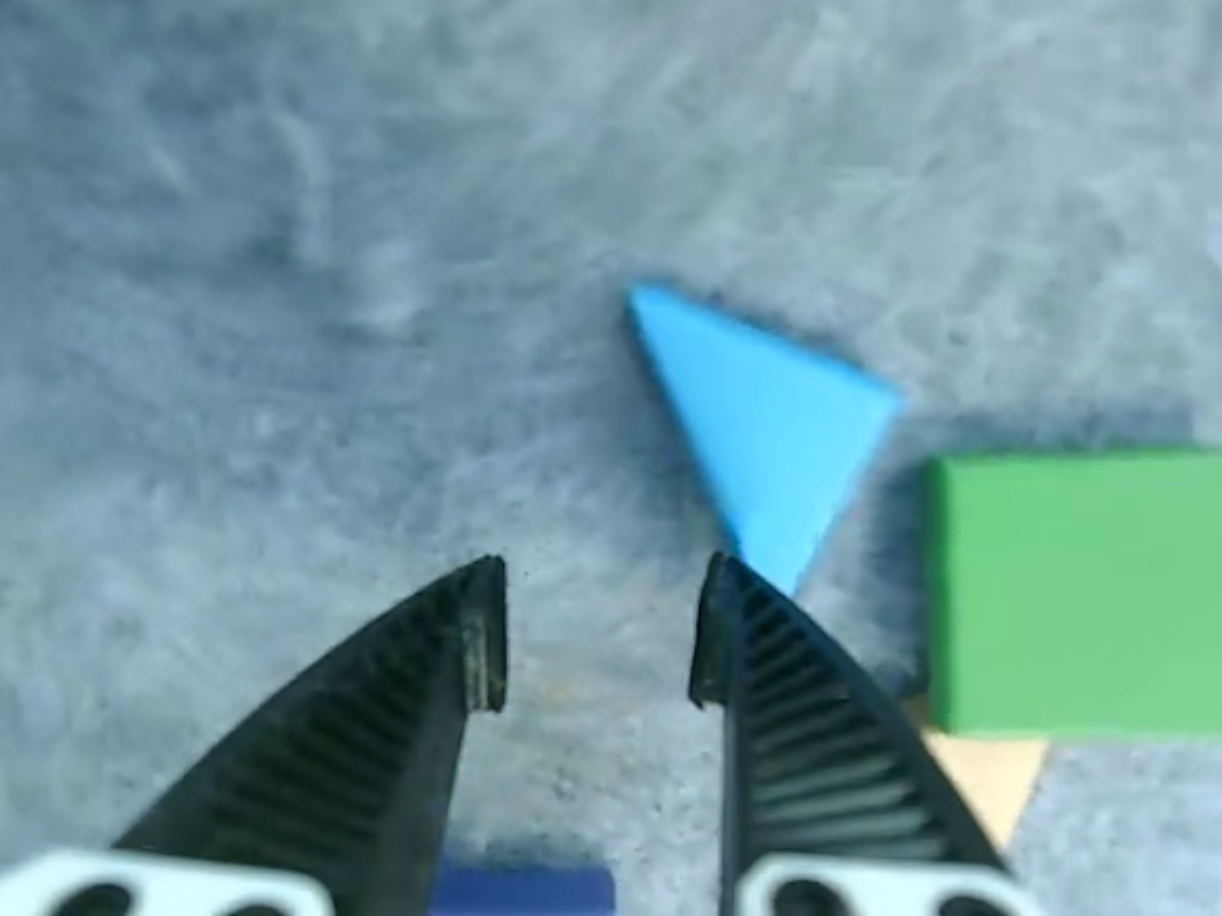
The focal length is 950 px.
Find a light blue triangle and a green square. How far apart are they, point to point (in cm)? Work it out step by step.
Light blue triangle: pixel (786, 425), depth ≈ 11.3 cm
Green square: pixel (1077, 566), depth ≈ 11.5 cm
Gap across the image ≈ 3.9 cm
Depth gap = 11.5 - 11.3 = 0.2 cm
Distance = √(gap across the image² + depth gap²) = √(3.9² + 0.2²) = 3.9 cm
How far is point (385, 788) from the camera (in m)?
0.086
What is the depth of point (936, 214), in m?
0.114
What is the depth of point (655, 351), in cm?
11.1
